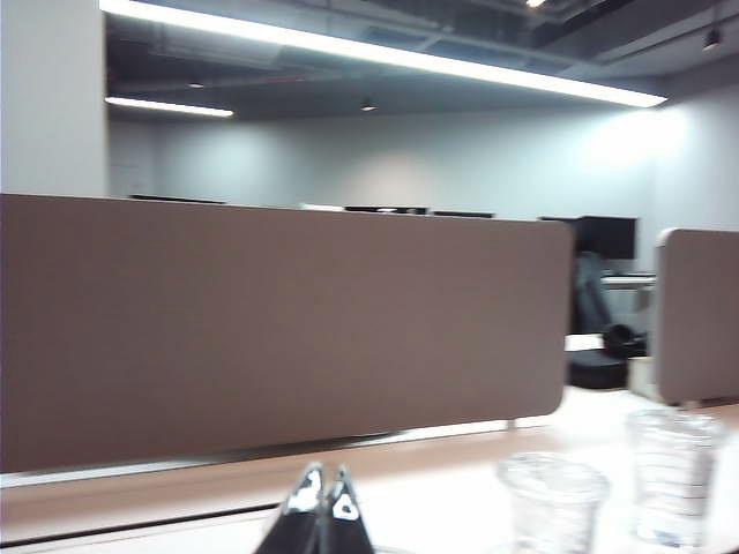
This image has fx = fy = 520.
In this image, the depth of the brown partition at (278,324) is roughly 70.9 cm.
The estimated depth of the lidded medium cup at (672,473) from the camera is 52.8 cm.
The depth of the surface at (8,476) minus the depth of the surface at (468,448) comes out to -14.3 cm.
